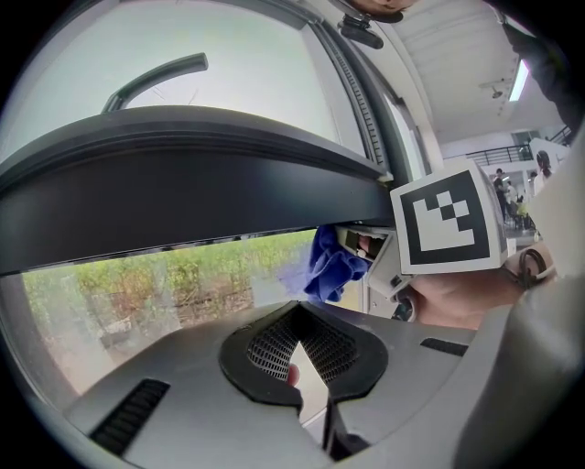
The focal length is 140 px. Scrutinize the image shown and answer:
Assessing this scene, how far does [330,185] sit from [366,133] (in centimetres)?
19.9

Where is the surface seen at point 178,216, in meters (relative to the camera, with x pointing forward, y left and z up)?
(0.078, 0.077, 0.012)

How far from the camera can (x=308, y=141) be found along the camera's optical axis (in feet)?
0.391

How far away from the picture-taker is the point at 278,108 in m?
0.193

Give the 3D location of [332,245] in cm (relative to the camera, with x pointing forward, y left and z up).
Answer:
(19.4, -5.8, -1.7)

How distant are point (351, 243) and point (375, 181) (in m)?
0.157

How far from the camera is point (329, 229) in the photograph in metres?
0.195

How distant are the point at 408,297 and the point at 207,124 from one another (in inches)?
8.15

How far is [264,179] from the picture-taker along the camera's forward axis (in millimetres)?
113

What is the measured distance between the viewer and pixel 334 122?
0.275 m

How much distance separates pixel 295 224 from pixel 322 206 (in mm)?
43

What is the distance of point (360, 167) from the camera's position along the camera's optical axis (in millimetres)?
181

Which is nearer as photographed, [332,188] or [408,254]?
[408,254]

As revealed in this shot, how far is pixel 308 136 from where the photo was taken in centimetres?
11.9

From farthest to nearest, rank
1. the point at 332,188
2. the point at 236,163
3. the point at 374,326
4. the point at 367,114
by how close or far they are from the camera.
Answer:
the point at 367,114, the point at 332,188, the point at 236,163, the point at 374,326

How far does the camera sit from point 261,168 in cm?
11.1

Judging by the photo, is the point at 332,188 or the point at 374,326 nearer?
the point at 374,326
